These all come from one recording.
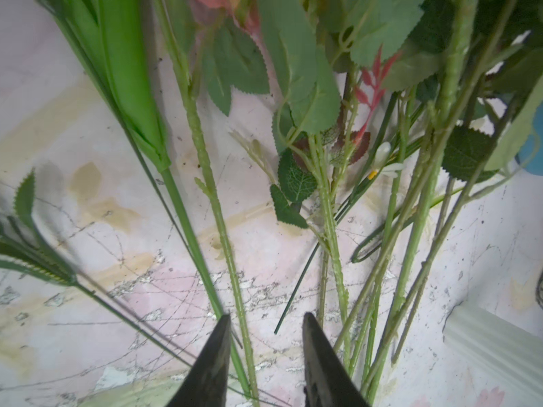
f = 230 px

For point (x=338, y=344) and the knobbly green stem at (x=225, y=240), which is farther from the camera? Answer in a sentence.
I think point (x=338, y=344).

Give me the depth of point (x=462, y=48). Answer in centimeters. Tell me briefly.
About 10.4 centimeters from the camera.

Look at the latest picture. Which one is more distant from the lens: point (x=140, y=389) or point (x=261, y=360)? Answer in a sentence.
I think point (x=261, y=360).

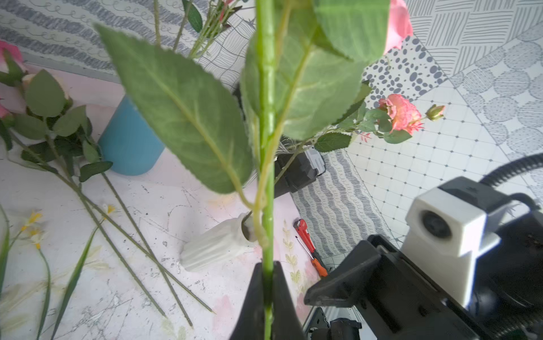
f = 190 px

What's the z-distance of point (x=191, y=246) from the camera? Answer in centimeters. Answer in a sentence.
It's about 35.6 centimeters away.

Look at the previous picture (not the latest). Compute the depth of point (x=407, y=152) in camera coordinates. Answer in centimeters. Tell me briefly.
Somewhere near 18.6 centimeters.

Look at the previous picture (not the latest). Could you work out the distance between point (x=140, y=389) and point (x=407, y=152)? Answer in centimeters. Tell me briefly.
Approximately 24.8 centimeters.

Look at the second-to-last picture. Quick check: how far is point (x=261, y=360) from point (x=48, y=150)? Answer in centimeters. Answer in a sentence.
That's roughly 18.4 centimeters.

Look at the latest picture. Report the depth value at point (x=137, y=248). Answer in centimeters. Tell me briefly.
Depth: 33.2 centimeters.

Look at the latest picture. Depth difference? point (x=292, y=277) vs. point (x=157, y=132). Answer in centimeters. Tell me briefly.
Looks like 51.6 centimeters.

